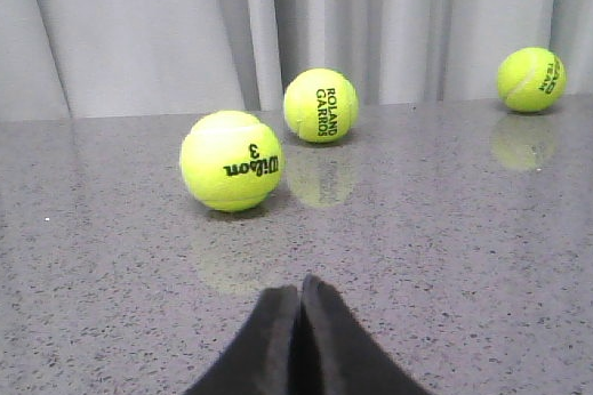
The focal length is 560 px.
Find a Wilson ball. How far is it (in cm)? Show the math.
Pixel: (230, 160)
Edge pixels: (179, 161), (283, 161)
Apparent size = 283 - 179 = 104 px
Actual size ≈ 6.7 cm
Distance from the camera = focal length * actual size / apparent size = 560 * 6.7 / 104 = 36.1 cm
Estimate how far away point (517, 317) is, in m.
0.26
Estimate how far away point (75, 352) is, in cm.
25.0
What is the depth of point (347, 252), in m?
0.32
